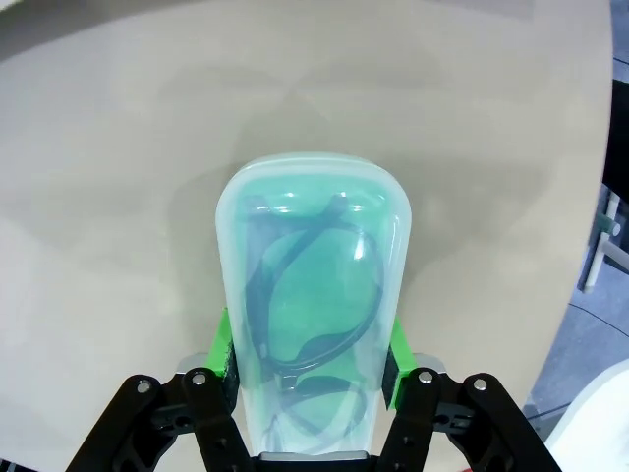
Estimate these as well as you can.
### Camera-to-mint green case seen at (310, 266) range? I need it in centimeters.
11.4

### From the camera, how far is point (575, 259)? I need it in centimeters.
17.2

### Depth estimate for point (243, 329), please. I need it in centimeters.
12.0

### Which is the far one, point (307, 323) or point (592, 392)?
point (592, 392)

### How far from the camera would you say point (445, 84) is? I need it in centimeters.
12.8

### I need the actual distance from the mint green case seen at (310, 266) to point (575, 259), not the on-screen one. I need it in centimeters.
16.8

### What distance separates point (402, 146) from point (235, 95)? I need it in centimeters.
7.0

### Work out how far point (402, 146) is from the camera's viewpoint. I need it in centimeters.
13.9

